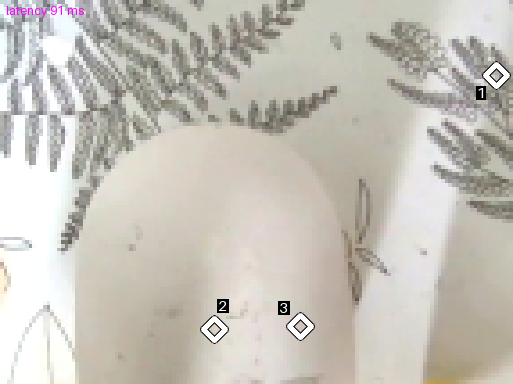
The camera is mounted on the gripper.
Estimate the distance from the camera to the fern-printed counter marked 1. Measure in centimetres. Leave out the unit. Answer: 11.0
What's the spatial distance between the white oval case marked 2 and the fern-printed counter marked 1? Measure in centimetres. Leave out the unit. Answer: 7.5
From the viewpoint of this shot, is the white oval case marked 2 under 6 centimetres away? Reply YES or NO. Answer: NO
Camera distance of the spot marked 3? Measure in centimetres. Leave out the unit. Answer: 8.1
